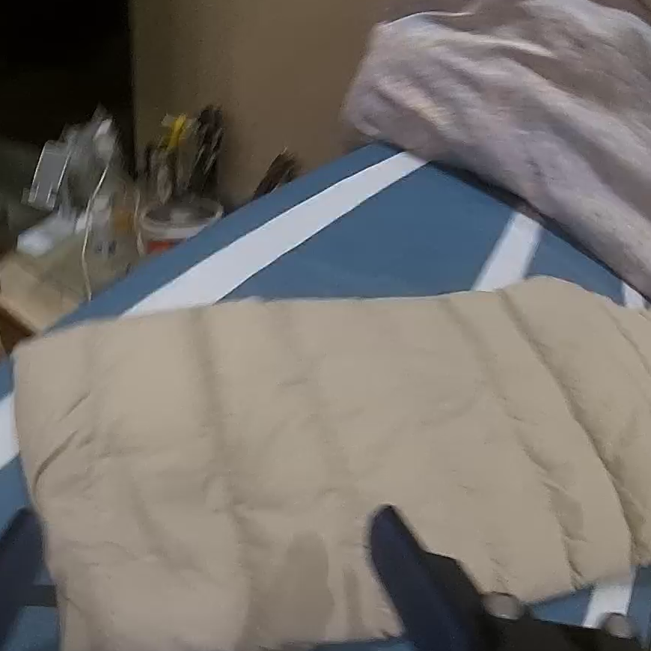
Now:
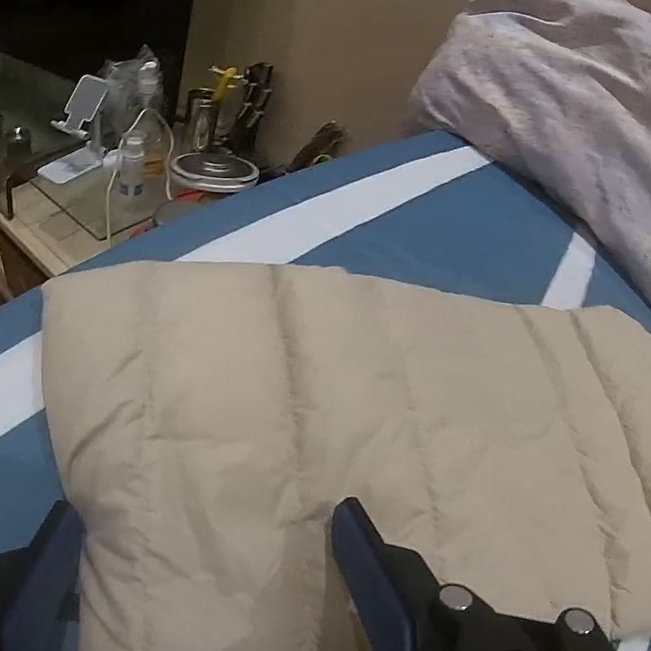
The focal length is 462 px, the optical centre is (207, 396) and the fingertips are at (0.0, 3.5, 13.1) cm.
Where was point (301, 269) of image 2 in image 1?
[220, 306]
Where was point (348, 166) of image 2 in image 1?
[278, 198]
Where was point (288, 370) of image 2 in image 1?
[208, 390]
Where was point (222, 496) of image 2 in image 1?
[158, 494]
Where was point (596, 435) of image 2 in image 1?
[530, 399]
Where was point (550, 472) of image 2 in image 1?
[479, 441]
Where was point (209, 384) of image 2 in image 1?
[141, 410]
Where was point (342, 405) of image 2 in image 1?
[256, 411]
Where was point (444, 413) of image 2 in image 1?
[357, 405]
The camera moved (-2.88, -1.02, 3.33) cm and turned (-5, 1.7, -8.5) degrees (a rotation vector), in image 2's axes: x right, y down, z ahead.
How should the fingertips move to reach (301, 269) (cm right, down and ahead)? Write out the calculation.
Match in image 1: (220, 306)
Lens distortion: small
Without the rotation = (220, 306) rotated by (5, -1.7, 8.5) degrees = (223, 266)
Shift in x = 223 - 301 = -78 px
Pixels from centre = 223 - 207 = 16 px
Depth = (focal length * move right - pixels from centre * move ahead) / shift = (462 * (-2.88) - 16 * 3.33) / (-78) = (-1330.56 - 53.28) / (-78) = -1383.84 / (-78) = 17.7 cm
Right of the camera ~ 3.8 cm
Down from the camera ~ -5.1 cm
Offset = (right, down, depth) - fingertips = (3.8, -5.1, 17.7) - (0.0, 3.5, 13.1) = (3.8, -8.6, 4.6) cm
Between the fingers? no
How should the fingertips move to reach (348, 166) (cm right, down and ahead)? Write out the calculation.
Match in image 1: (278, 198)
Lens distortion: too large to triangulate
Depth by eye ~ 26.3 cm
Right of the camera ~ 9.1 cm
Down from the camera ~ -14.9 cm
Offset = (right, down, depth) - fingertips = (9.1, -14.9, 26.3) - (0.0, 3.5, 13.1) = (9.1, -18.4, 13.2) cm
Between the fingers? no
